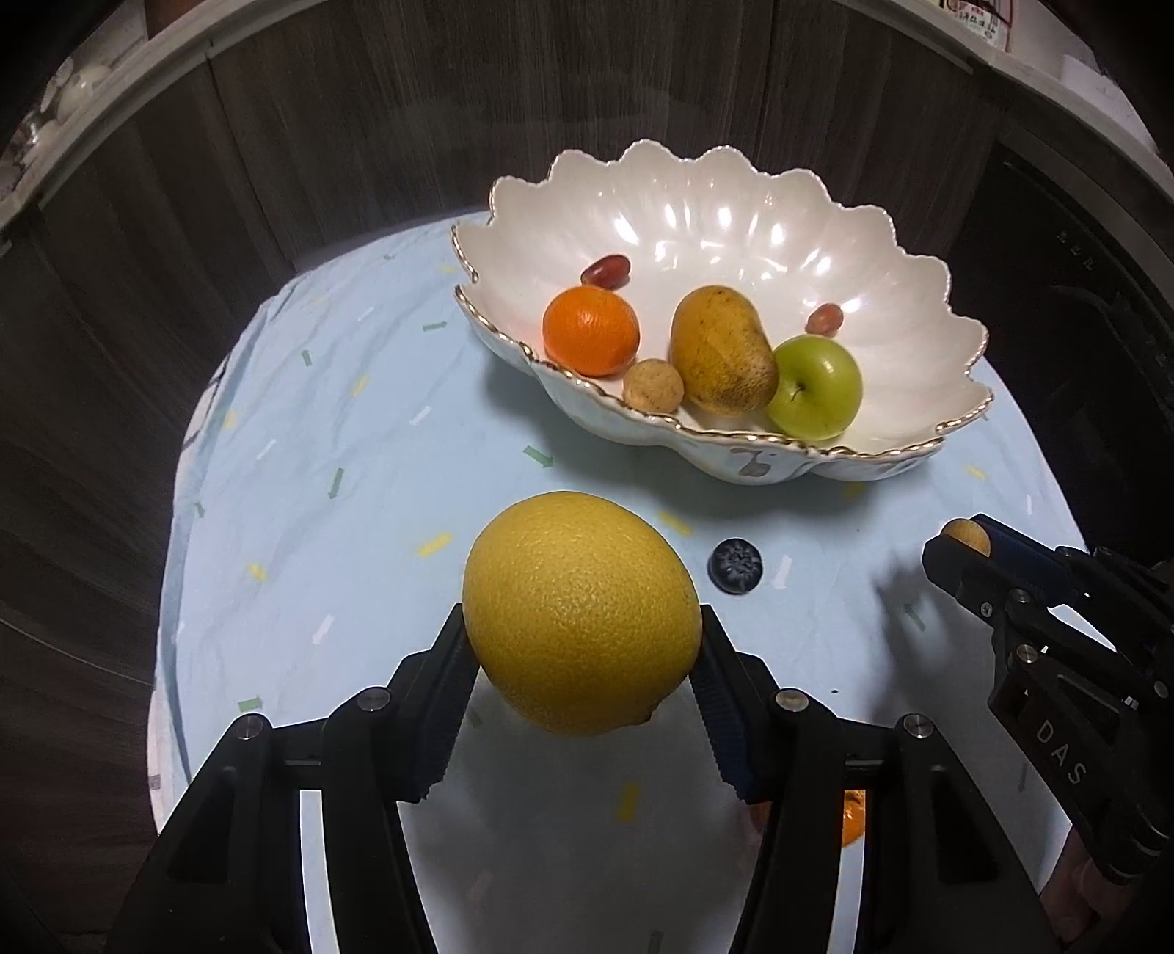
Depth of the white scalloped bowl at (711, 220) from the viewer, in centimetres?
~26.8 centimetres
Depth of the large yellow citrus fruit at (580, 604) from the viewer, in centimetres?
~8.6 centimetres
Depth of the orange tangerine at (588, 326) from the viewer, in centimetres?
~18.8 centimetres
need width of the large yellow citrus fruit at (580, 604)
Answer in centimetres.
~5.5 centimetres
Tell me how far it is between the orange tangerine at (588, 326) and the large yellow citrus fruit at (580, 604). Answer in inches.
~5.5 inches
